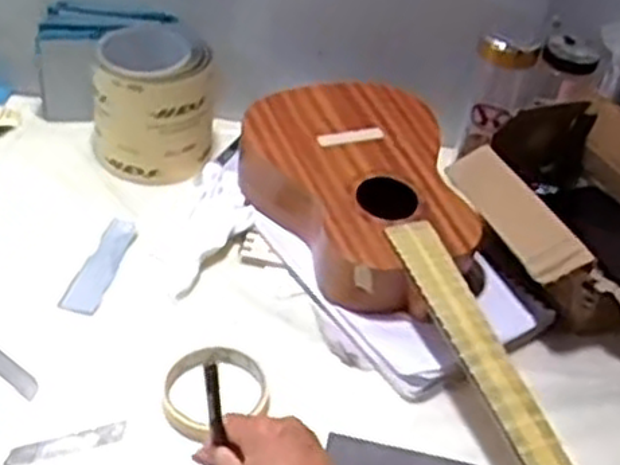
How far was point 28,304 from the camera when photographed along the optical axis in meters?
0.827

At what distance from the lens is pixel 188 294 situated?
857mm

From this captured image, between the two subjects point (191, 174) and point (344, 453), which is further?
point (191, 174)

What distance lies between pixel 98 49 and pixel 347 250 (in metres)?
0.361

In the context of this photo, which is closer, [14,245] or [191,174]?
[14,245]

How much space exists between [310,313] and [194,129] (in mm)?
245

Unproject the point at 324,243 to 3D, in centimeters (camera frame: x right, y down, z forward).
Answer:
(1.3, 1.0, 81.9)

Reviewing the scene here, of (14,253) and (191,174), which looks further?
(191,174)

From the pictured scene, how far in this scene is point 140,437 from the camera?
0.730 metres

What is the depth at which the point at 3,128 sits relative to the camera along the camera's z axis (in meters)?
1.001

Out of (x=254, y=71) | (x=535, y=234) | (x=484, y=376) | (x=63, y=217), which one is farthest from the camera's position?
(x=254, y=71)

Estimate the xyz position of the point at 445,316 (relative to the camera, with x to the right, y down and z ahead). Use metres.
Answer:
(0.113, 0.069, 0.763)

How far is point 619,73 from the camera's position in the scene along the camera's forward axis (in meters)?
0.881

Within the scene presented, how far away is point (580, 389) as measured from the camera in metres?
0.814

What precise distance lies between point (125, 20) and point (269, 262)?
0.314 metres

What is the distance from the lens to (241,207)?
928 millimetres

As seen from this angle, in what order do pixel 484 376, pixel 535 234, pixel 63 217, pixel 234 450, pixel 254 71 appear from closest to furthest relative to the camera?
pixel 234 450, pixel 484 376, pixel 535 234, pixel 63 217, pixel 254 71

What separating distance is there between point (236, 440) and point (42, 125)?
524mm

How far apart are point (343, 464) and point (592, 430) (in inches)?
8.61

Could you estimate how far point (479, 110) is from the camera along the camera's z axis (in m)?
0.941

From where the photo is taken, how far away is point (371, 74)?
1019 millimetres

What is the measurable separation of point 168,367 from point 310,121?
0.293m

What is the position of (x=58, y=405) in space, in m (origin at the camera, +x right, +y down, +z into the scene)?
(-0.203, 0.139, 0.748)
